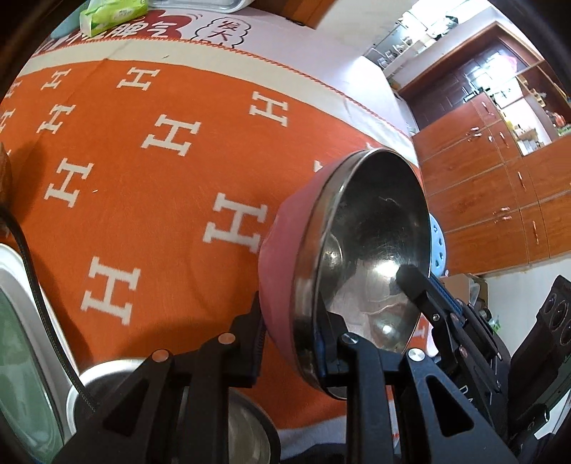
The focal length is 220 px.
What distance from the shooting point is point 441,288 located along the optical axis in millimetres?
123

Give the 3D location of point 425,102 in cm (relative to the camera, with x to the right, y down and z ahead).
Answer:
(186.3, -184.0, 200.2)

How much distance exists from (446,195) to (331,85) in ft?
5.218

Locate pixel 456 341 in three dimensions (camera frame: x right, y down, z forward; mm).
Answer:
(95, 55, 84)

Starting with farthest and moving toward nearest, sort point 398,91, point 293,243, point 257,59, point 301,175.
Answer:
point 398,91, point 257,59, point 301,175, point 293,243

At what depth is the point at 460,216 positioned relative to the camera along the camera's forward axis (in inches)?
47.58

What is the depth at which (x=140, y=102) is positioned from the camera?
0.528 ft

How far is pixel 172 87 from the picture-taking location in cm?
18.0

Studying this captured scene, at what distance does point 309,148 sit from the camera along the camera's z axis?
23.3 centimetres

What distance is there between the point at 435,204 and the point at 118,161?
74.62 inches

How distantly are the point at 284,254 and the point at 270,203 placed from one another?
0.412 ft

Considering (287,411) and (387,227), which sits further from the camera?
(287,411)

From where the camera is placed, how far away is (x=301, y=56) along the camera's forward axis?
0.289 m

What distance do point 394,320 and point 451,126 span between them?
2.051 m

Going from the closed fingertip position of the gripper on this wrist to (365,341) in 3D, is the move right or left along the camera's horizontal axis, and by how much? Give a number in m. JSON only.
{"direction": "right", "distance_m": 0.032}

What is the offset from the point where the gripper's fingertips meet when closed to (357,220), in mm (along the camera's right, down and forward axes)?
(48, -49, 7)

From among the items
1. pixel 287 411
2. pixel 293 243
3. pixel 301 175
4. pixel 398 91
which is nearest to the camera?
pixel 293 243

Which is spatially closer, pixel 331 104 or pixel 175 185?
pixel 175 185

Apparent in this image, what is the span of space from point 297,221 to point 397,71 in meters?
3.394

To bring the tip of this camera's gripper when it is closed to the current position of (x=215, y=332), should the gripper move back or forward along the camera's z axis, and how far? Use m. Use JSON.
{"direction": "forward", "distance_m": 0.023}

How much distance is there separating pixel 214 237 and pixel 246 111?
148 mm

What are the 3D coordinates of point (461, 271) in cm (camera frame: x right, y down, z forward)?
(122.3, 19.8, 113.9)

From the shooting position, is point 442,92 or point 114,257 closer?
point 114,257

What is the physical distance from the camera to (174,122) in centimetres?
17.4

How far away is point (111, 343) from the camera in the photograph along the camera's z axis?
0.116 m

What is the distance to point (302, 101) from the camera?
250 mm

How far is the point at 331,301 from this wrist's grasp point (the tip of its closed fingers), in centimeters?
3.4
